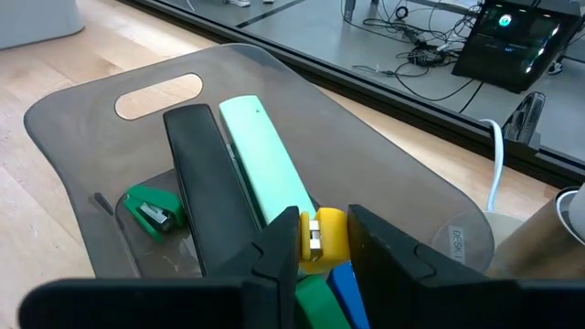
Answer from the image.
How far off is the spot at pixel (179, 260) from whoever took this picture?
0.178 m
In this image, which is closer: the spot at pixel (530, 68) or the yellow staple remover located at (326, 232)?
the yellow staple remover located at (326, 232)
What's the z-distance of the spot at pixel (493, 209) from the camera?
0.212 m
